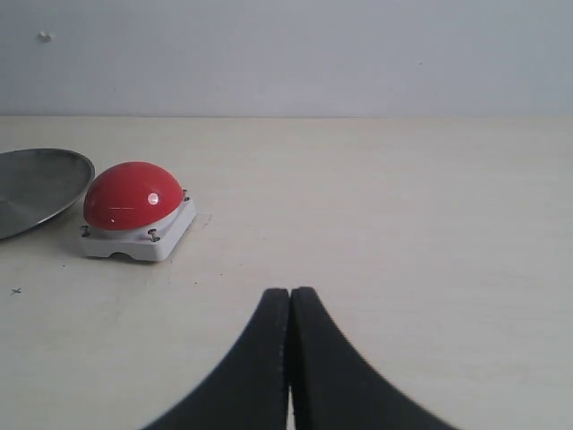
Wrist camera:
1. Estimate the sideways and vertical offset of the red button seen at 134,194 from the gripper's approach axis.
left: 0.133 meters, down: 0.063 meters
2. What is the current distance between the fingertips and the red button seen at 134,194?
0.312 meters
